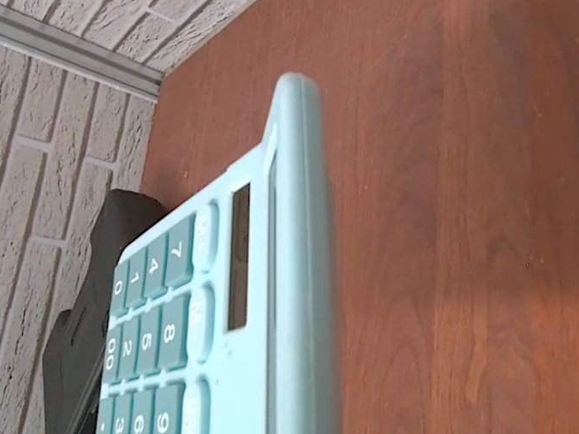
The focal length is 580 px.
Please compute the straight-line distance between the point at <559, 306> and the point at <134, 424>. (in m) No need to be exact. 0.18
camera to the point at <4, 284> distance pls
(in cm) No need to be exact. 74
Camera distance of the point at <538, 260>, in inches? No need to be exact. 10
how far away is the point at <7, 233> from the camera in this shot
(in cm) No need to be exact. 75
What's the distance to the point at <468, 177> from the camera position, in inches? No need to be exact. 12
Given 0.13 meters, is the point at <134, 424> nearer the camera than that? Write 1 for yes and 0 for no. 0
